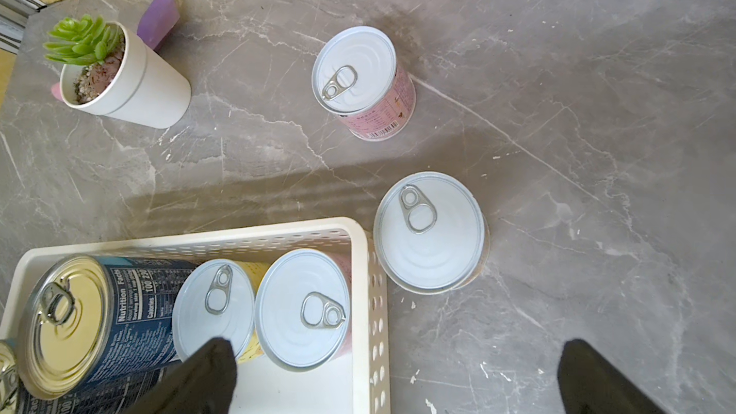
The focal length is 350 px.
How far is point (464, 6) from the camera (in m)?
0.35
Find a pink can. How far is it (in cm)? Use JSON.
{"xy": [364, 89], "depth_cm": 28.2}
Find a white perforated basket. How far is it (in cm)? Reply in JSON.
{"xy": [323, 409], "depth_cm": 28.1}
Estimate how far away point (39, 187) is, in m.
0.47
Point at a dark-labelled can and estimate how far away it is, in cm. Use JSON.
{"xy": [96, 332], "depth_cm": 23.4}
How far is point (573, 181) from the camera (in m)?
0.27
